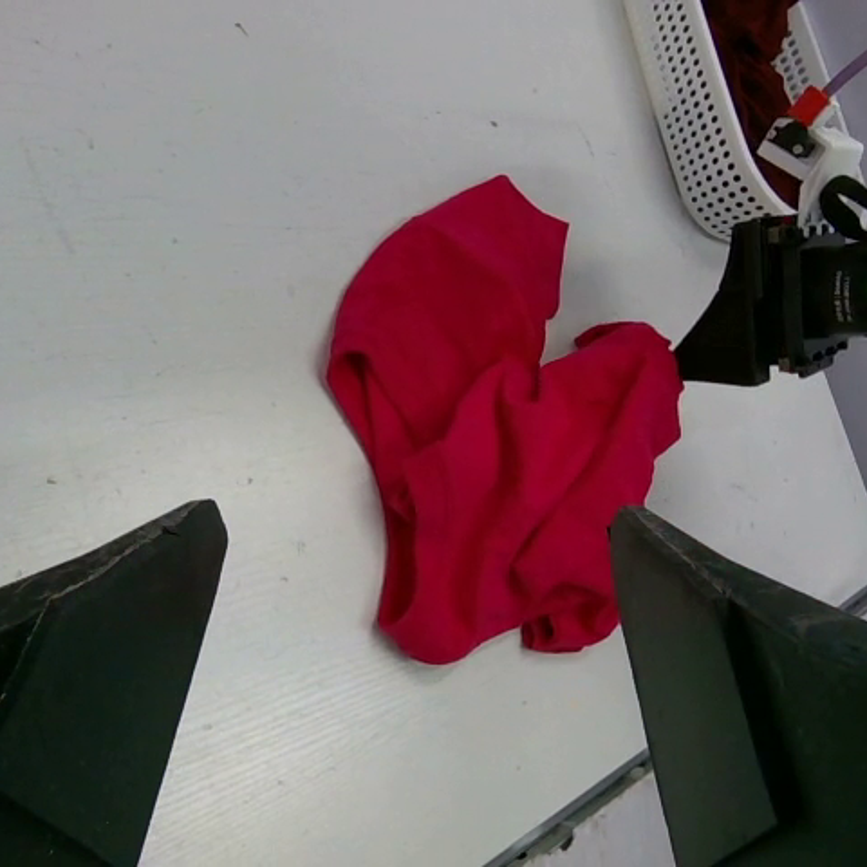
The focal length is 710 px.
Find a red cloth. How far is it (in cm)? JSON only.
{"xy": [506, 461], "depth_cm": 42.3}
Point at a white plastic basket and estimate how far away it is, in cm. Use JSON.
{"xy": [723, 185], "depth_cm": 64.1}
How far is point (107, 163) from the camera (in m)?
0.38
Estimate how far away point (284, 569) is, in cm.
37.8
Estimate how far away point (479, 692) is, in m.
0.43
